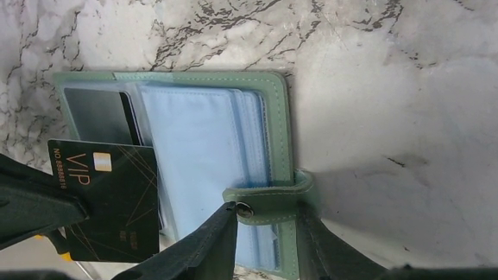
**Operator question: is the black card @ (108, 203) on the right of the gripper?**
no

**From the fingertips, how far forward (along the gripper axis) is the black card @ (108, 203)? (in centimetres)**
2.7

